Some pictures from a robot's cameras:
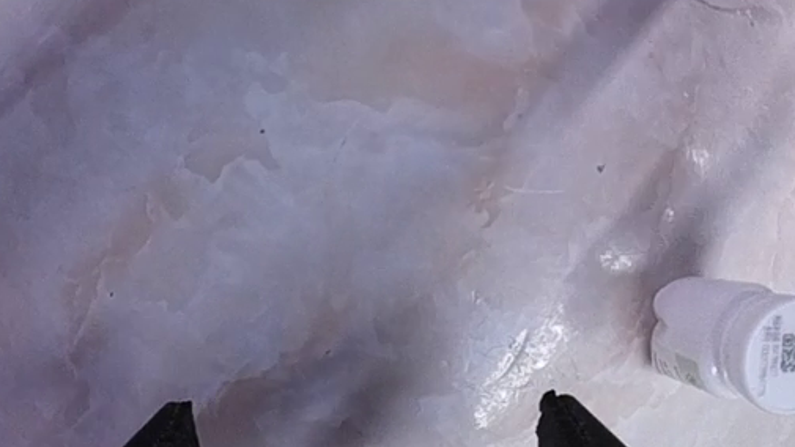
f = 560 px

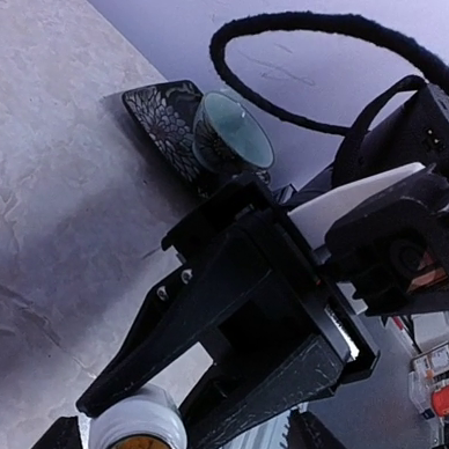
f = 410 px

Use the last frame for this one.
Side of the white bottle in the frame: left.
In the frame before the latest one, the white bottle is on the right.
